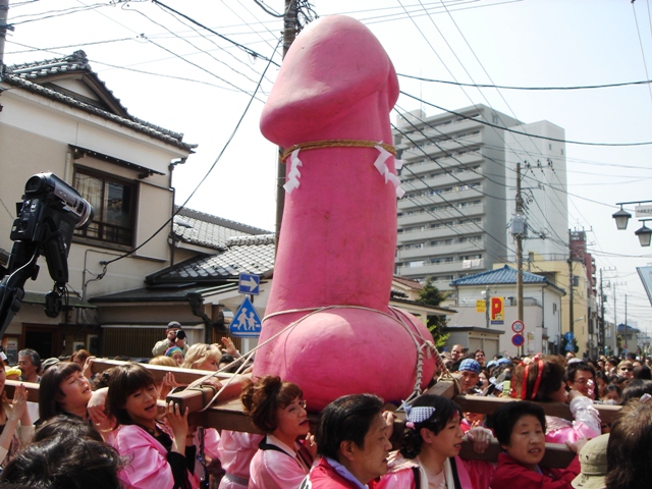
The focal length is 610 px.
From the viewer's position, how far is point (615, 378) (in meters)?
7.42

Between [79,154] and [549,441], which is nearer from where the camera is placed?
[549,441]

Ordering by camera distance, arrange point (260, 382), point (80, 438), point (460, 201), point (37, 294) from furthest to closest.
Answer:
point (460, 201) → point (37, 294) → point (260, 382) → point (80, 438)

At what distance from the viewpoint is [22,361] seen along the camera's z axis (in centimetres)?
590

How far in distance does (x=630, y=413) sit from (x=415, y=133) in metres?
56.4

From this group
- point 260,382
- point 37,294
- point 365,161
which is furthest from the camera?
point 37,294

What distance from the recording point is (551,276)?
1769 inches

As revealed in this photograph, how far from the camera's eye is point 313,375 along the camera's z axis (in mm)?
3109

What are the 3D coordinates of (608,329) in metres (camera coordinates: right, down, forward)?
(32.32, 9.72, 69.81)

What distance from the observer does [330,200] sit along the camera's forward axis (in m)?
3.53

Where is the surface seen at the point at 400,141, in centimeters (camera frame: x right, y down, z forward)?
(744, -1028, 6069)

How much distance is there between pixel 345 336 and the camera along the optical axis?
312cm

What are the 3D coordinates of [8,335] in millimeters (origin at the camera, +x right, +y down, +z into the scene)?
(-5785, 1662, 11133)

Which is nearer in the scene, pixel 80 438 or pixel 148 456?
pixel 80 438

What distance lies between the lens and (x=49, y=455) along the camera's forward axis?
56.1 inches

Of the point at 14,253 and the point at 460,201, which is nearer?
the point at 14,253

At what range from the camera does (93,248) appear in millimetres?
12961

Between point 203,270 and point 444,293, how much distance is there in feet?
90.3

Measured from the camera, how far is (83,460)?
1.41 m

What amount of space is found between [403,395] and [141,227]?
38.5ft

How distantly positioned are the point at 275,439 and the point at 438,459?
80 centimetres

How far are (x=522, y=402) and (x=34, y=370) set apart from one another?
4865 millimetres

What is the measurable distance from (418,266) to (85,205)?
55604 millimetres
